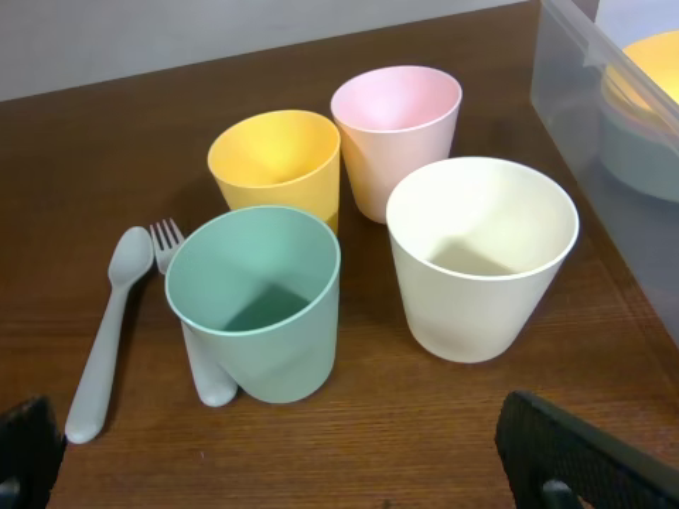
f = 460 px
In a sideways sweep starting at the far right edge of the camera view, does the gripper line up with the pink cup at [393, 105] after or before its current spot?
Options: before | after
before

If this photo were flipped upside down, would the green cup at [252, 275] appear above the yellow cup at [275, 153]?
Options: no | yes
yes

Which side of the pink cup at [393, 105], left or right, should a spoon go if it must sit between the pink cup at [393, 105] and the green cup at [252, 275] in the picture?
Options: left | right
left

